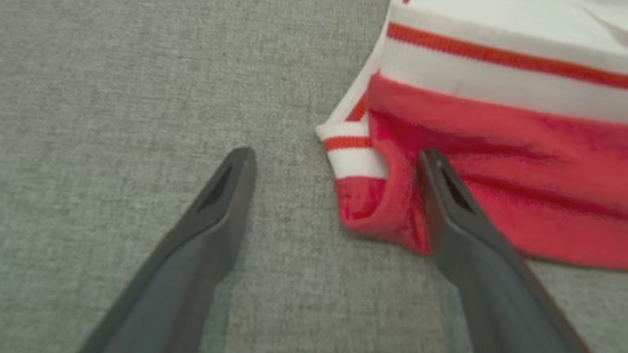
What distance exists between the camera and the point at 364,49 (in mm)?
123

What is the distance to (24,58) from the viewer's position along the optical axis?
11.9 centimetres

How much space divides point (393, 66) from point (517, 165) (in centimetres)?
3.9

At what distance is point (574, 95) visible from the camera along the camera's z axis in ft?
0.293

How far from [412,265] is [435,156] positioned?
27 mm

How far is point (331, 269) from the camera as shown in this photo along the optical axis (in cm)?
9.3

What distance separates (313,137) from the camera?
0.108 metres

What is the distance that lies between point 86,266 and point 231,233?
3.7 cm

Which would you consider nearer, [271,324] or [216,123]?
[271,324]

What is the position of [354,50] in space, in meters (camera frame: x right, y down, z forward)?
(0.013, -0.041, 0.123)

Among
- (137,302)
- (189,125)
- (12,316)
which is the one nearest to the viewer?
(137,302)

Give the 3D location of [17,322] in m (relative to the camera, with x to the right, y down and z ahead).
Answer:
(-0.064, 0.031, 0.087)

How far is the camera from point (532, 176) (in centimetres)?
9.3

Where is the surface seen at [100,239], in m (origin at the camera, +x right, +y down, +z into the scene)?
(-0.050, 0.015, 0.095)

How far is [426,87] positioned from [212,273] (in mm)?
63

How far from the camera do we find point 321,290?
9.1 cm

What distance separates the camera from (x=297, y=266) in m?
0.093

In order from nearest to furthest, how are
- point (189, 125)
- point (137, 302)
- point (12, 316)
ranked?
point (137, 302), point (12, 316), point (189, 125)

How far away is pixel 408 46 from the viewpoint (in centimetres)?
8.9

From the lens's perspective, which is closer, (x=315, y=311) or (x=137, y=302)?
(x=137, y=302)

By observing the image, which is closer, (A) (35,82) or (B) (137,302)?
(B) (137,302)

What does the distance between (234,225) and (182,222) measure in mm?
10
